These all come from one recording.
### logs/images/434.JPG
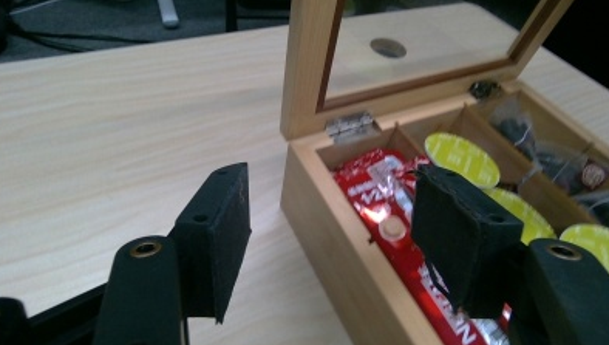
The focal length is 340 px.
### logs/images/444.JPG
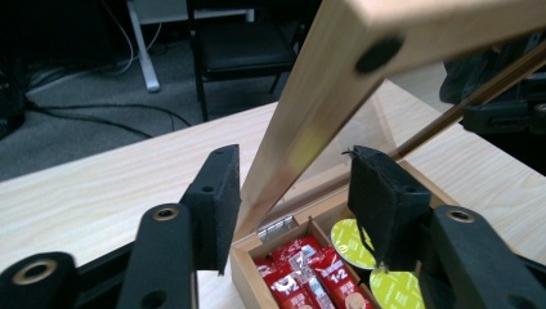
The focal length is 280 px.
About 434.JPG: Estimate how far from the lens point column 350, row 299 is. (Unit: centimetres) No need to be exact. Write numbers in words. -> twenty centimetres
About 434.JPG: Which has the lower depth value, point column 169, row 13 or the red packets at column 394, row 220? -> the red packets at column 394, row 220
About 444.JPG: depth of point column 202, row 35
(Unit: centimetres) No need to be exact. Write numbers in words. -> one hundred twenty-two centimetres
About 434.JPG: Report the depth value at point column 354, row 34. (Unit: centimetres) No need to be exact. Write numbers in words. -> twenty centimetres
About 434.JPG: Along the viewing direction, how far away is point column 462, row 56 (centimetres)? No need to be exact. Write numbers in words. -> twenty-five centimetres
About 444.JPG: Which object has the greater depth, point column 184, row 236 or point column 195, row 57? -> point column 195, row 57
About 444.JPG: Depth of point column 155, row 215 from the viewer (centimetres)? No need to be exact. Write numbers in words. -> seven centimetres
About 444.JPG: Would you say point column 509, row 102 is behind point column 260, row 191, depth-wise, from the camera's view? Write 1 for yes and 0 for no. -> 1
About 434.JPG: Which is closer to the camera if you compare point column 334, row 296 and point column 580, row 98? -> point column 334, row 296
